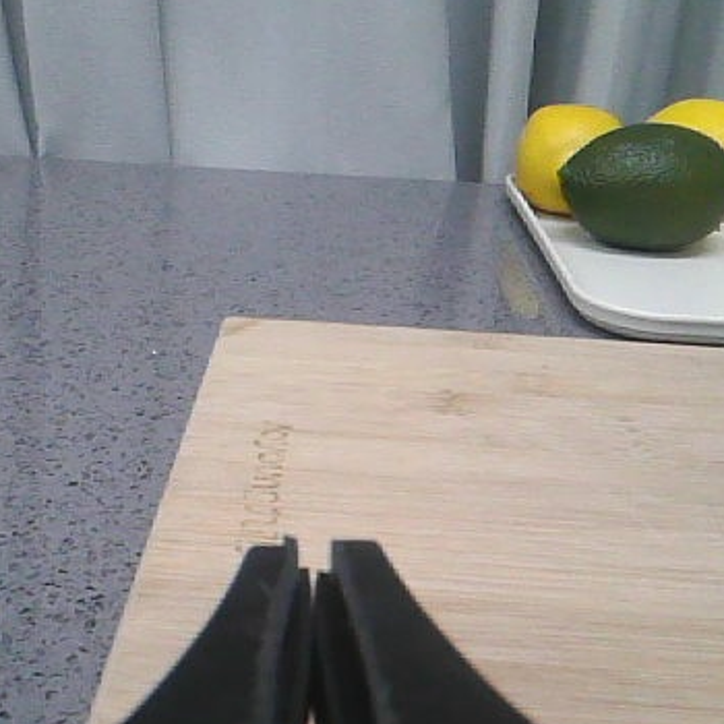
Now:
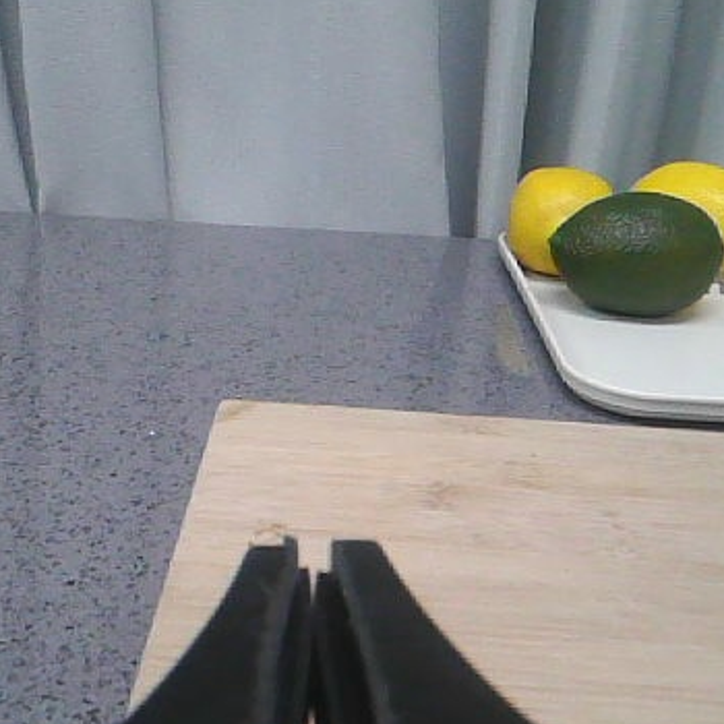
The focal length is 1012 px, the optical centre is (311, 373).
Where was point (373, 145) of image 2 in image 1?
[378, 87]
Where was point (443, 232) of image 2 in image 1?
[449, 177]
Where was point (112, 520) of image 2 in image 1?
[115, 429]
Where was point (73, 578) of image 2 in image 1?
[75, 479]
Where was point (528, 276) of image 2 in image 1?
[537, 213]
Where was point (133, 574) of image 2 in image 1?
[137, 476]
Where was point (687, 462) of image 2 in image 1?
[702, 373]
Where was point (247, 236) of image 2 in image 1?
[250, 180]
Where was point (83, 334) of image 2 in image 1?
[84, 264]
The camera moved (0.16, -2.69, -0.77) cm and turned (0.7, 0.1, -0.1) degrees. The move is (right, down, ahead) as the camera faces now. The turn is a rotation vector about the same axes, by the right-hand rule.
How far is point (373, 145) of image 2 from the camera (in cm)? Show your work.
Match in image 1: (378, 87)
Lens distortion: small
Without the rotation = (378, 87) rotated by (-0.7, -0.1, 0.1) degrees = (376, 100)
Shift in y = 100 − 145 = -45 px
Pixels from centre = 100 − 373 = -273 px
Depth = (focal length × move down − pixels from centre × move ahead) ÷ shift = (1012 × (-2.69) − (-273) × (-0.77)) ÷ (-45) = (-2722.28 − 210.21) ÷ (-45) = -2932.49 ÷ (-45) = 65.2 cm
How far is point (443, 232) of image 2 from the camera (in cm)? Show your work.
Match in image 1: (449, 177)
Lens distortion: small
Without the rotation = (449, 177) rotated by (-0.7, -0.1, 0.1) degrees = (447, 190)
Shift in y = 190 − 232 = -42 px
Pixels from centre = 190 − 373 = -183 px
Depth = (focal length × move down − pixels from centre × move ahead) ÷ shift = (1012 × (-2.69) − (-183) × (-0.77)) ÷ (-42) = (-2722.28 − 140.91) ÷ (-42) = -2863.19 ÷ (-42) = 68.2 cm
